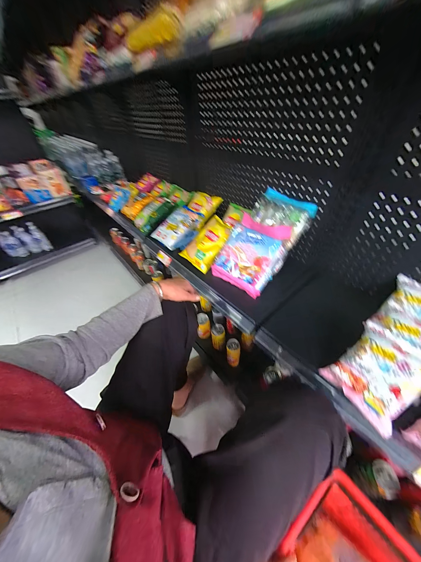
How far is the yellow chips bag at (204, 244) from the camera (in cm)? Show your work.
Endpoints: (227, 225), (191, 264)
True span ≈ 21.7 cm
Apparent span = √((227 − 191)² + (264 − 225)²) = 53 px
Focal length ≈ 190 px
Distance = focal length × true span / apparent span = 190 × 21.7 / 53 = 77.8 cm
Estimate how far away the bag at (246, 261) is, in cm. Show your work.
Endpoints: (288, 226), (249, 295)
True span ≈ 27.6 cm
Apparent span = √((288 − 249)² + (295 − 226)²) = 79 px
Distance = focal length × true span / apparent span = 190 × 27.6 / 79 = 66.4 cm
